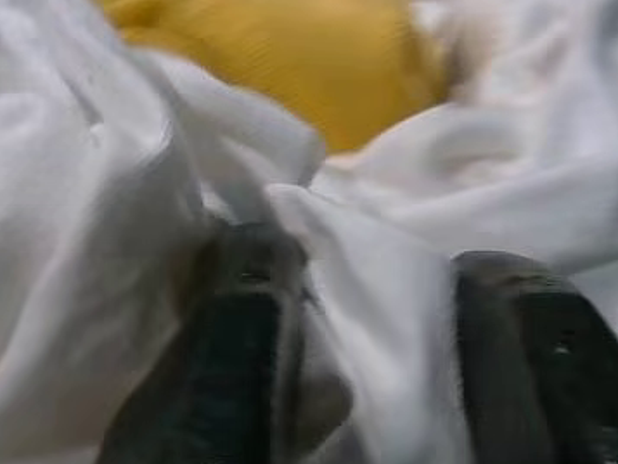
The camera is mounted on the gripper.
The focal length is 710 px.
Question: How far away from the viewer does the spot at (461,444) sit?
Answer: Estimated at 7.9 centimeters.

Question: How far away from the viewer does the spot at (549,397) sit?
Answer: Estimated at 6.4 centimeters.

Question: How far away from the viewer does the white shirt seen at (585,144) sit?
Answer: Estimated at 14.1 centimeters.

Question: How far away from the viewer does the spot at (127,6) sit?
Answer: Estimated at 14.0 centimeters.

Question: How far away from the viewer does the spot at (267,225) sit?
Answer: Estimated at 10.2 centimeters.

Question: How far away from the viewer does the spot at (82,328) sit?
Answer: Estimated at 8.1 centimeters.

